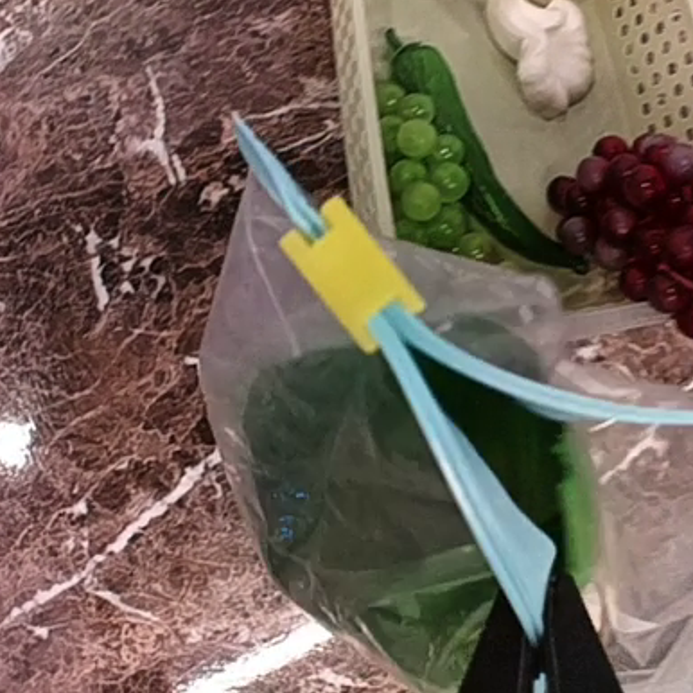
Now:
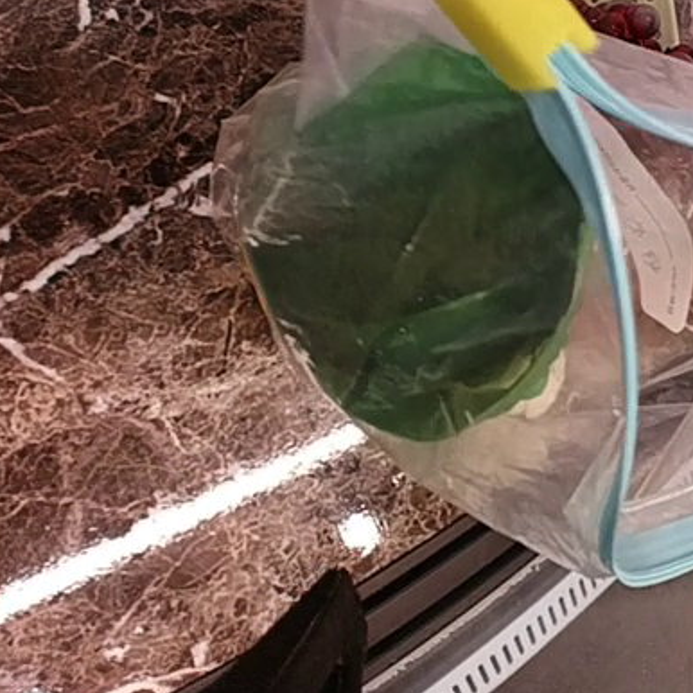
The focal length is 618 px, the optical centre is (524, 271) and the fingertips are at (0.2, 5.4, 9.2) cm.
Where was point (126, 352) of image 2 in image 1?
[209, 592]
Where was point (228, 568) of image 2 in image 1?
out of view
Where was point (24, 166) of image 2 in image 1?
[83, 447]
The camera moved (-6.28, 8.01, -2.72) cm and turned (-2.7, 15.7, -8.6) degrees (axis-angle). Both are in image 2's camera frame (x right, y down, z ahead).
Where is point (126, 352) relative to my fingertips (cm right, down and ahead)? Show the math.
Same point in image 1: (209, 592)
Lens distortion: too large to triangulate
Estimated depth ≈ 22.1 cm
Right of the camera ≈ -16.8 cm
Down from the camera ≈ 3.4 cm
From the fingertips = (right, down, depth) − fingertips = (-16.8, 3.4, 22.1) − (0.2, 5.4, 9.2) = (-17.0, -2.0, 12.9) cm
Between the fingers? no
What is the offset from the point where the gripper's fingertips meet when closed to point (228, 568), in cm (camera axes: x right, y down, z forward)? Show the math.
Same point in image 1: out of view, so can't triangulate
Estimated depth ≈ 24.1 cm
Right of the camera ≈ -13.7 cm
Down from the camera ≈ 13.8 cm
From the fingertips = (right, down, depth) − fingertips = (-13.7, 13.8, 24.1) − (0.2, 5.4, 9.2) = (-13.9, 8.4, 14.9) cm
Between the fingers? no
